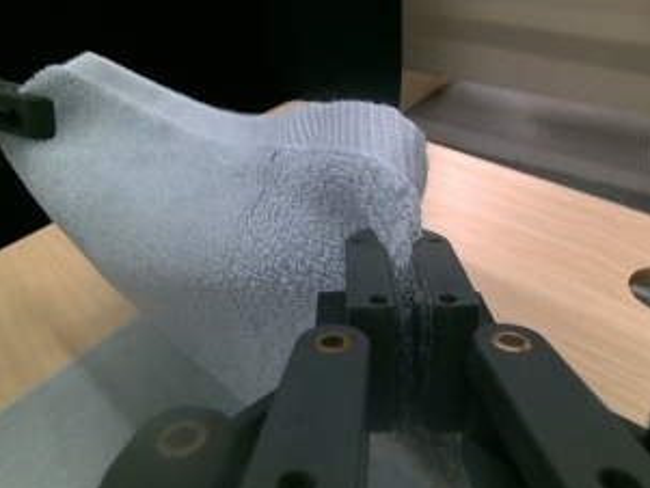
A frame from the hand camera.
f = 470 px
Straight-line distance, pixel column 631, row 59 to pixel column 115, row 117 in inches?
55.5 inches
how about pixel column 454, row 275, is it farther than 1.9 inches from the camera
yes
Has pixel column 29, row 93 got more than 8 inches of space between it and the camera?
yes
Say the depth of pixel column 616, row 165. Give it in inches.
57.8 inches
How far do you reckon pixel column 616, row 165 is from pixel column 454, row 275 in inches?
66.3 inches
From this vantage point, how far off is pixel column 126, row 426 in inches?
13.6 inches
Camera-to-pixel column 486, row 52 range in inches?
58.0 inches
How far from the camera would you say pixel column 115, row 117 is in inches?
10.3 inches
